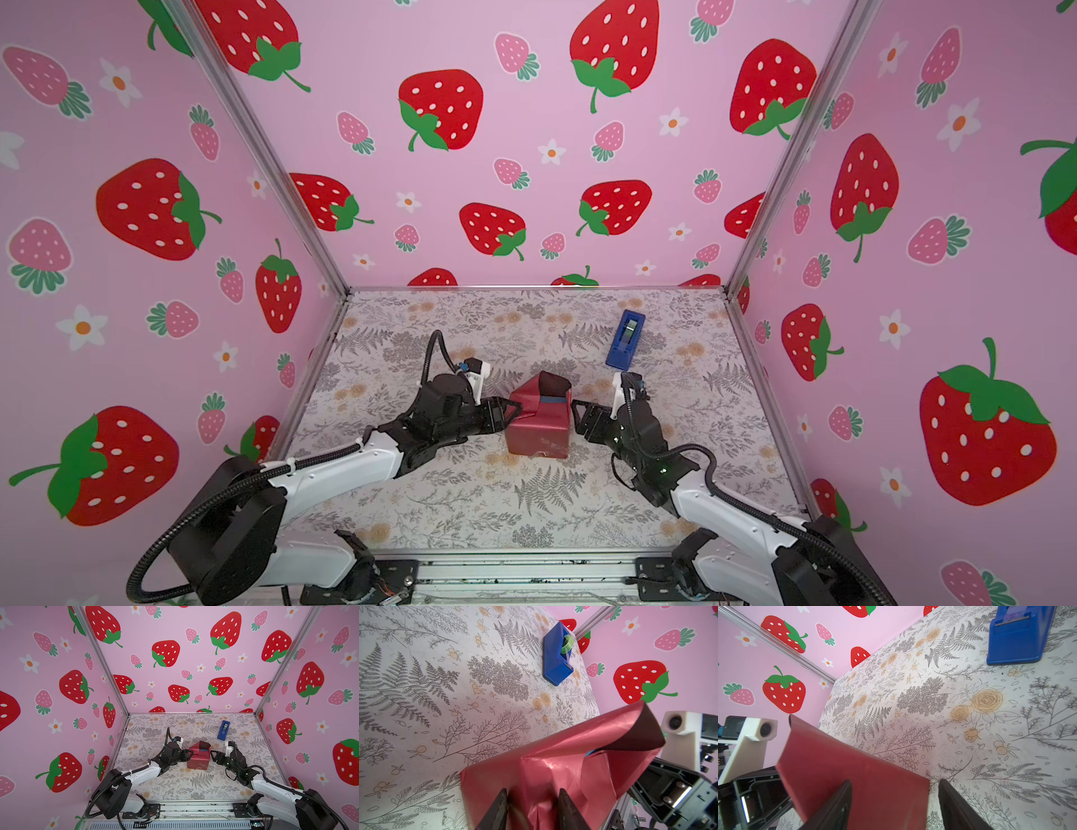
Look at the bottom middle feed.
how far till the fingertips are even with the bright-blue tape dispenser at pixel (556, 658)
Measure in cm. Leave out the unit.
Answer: 30.5
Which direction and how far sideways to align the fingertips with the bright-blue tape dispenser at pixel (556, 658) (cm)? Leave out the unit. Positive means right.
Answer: 6.6
